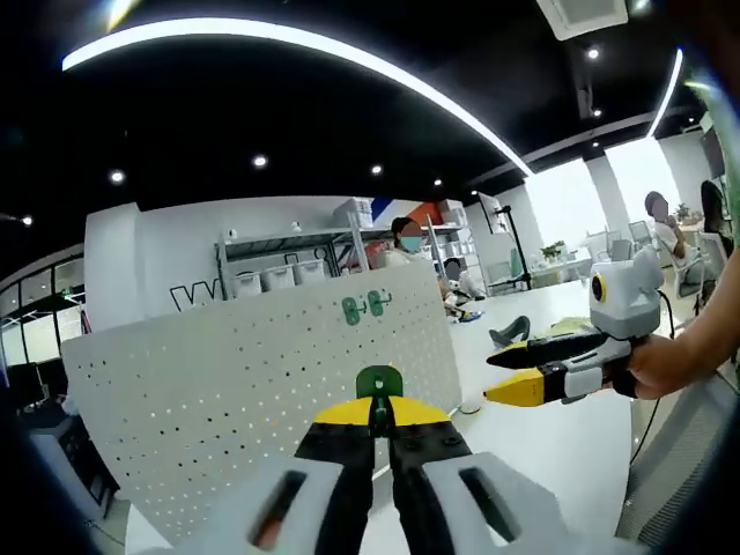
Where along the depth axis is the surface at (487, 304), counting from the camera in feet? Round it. approximately 6 feet
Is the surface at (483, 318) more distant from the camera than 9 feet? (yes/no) no
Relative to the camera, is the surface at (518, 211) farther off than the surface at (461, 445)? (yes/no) yes
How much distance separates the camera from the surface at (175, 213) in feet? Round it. approximately 7 feet
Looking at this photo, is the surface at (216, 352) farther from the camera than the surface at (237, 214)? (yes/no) no
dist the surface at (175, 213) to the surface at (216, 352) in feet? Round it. approximately 9 feet
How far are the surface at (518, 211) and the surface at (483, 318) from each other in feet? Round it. approximately 16 feet
